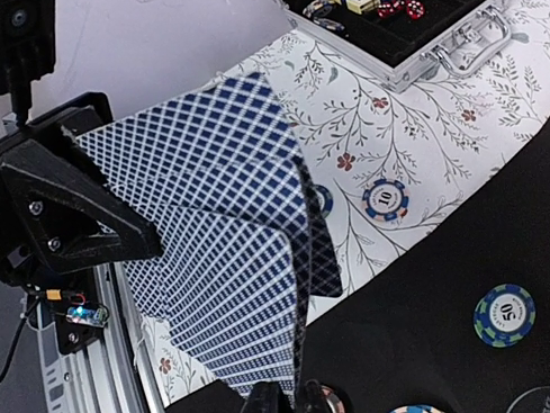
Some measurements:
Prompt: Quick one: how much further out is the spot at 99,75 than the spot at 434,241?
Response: About 0.199 m.

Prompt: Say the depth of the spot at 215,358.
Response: About 0.134 m.

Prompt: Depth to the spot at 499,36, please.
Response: About 0.336 m.

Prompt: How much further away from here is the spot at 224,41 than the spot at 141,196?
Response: About 0.394 m.

